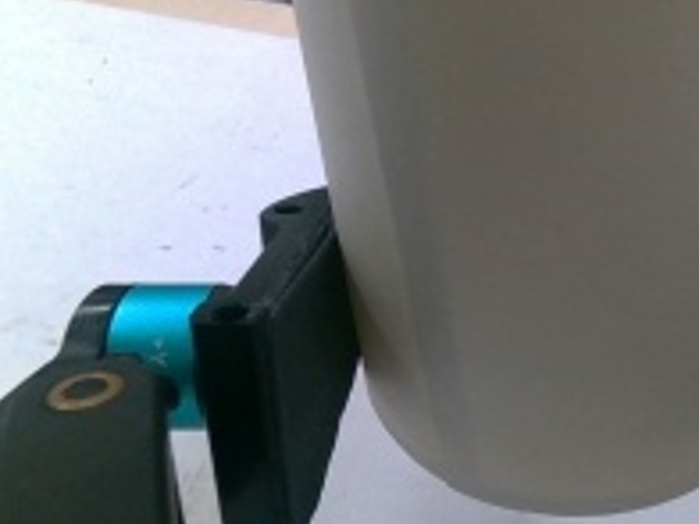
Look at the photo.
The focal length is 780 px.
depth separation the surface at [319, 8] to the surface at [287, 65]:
38.1 cm.
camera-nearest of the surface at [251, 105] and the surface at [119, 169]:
The surface at [119, 169].
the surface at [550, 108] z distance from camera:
6.3 cm.
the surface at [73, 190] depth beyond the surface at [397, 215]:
25.6 cm.
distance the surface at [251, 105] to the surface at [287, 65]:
5.8 cm.
